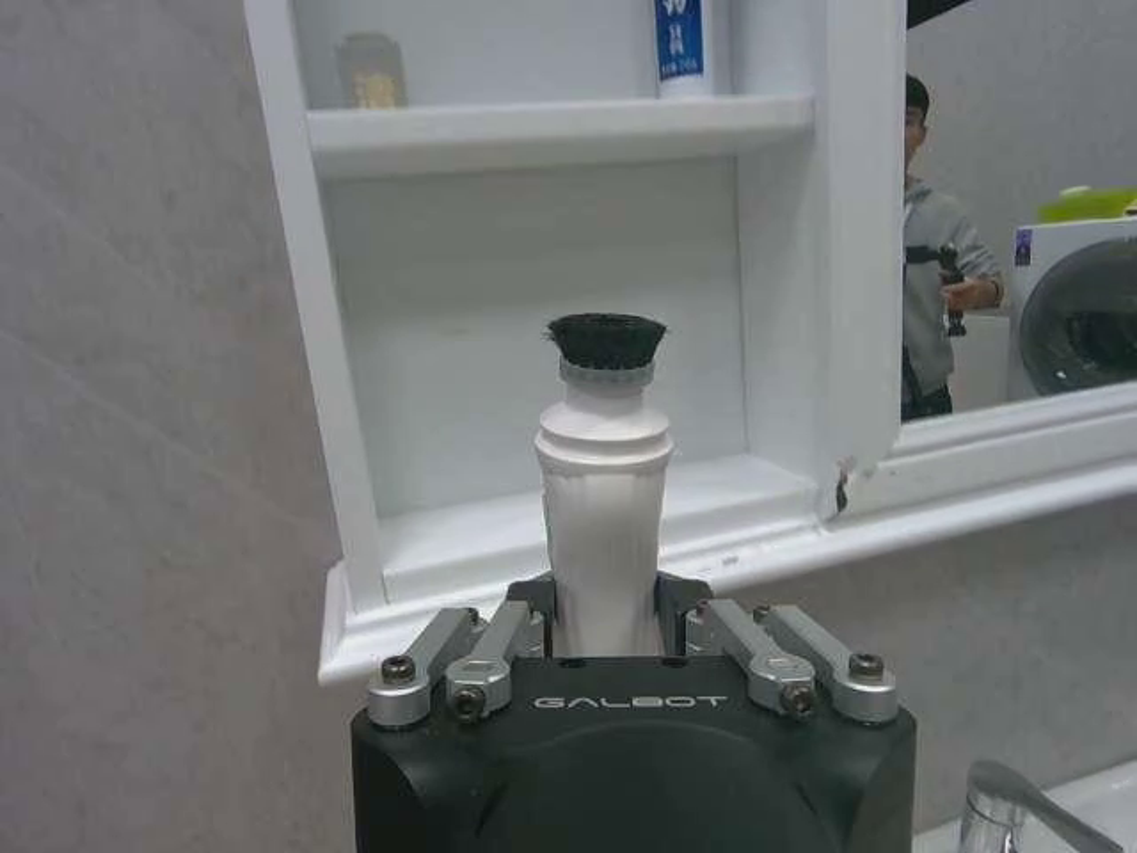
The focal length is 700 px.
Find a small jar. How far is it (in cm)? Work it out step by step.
Position in the image: (370, 70)
Edge pixels: (340, 74), (402, 68)
Apparent size = sqrt((402 - 340)^2 + (74 - 68)^2) = 62 px
Physical size ≈ 3.2 cm
Depth = focal length * physical size / apparent size = 700 * 3.2 / 62 = 36.1 cm
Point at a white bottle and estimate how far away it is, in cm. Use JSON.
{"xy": [606, 489], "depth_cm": 19.7}
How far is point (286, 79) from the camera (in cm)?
30.7
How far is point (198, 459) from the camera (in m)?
0.418
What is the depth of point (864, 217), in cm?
38.0
